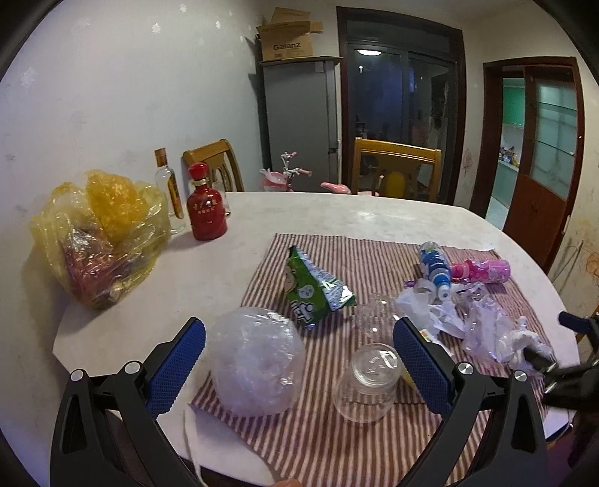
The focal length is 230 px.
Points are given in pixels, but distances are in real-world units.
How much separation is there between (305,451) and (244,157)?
1714 millimetres

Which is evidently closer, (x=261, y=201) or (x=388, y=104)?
(x=261, y=201)

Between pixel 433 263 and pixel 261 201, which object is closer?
pixel 433 263

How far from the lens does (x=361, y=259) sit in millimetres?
477

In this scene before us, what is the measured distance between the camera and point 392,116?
7.251 ft

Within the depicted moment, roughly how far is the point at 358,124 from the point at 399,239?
2.358 meters

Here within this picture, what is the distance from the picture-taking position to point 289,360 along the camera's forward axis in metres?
0.209

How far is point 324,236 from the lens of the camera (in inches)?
22.11

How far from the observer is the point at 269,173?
5.205 feet

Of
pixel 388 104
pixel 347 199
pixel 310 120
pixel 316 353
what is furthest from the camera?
pixel 388 104

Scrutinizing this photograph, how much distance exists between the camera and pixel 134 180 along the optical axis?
0.630 metres

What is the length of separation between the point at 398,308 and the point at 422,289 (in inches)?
2.36

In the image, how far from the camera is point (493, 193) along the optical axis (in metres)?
2.208

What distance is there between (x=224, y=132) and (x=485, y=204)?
315.0cm

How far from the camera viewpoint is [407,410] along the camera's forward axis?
0.210 metres

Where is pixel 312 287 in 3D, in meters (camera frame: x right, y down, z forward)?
(0.021, 0.050, 0.333)

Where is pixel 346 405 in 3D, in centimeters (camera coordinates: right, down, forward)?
(5.8, 18.2, 22.8)

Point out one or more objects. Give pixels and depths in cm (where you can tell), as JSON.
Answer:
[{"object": "clear bottle", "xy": [170, 195]}, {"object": "clear cup", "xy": [369, 382]}, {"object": "pink bottle", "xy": [483, 270], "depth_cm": 35.7}, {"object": "red-striped cloth", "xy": [300, 431], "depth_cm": 20.5}, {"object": "red bottle", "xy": [206, 210], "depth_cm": 53.0}, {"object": "green snack bag", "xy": [316, 292], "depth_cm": 32.8}]
